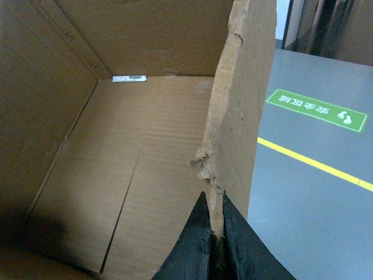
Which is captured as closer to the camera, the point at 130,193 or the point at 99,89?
the point at 130,193

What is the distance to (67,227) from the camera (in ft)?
0.949

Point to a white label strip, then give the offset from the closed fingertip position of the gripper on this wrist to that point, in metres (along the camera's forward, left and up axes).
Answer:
(129, 78), offset (0.297, 0.113, 0.135)

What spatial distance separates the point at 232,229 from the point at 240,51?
7.4 cm

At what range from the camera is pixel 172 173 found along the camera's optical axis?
11.60 inches

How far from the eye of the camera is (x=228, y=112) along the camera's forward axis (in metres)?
0.089

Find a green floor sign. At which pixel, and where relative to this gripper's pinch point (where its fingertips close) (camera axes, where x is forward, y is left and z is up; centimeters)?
[318, 107], offset (170.5, -97.4, 30.1)

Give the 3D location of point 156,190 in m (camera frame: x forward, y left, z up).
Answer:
(0.288, 0.042, -0.057)

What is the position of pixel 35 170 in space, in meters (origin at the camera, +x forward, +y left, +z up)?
(0.320, 0.213, -0.037)

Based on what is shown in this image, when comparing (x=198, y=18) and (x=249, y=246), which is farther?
(x=198, y=18)

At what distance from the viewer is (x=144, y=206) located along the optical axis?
0.280 m

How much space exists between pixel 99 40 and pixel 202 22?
16.1 cm

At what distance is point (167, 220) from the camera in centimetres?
26.6

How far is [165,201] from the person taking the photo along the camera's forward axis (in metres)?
0.278

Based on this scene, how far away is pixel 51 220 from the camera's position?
299mm

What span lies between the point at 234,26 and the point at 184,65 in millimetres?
252

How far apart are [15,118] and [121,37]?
17.2 cm

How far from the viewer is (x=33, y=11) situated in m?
0.296

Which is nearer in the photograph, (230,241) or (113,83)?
(230,241)
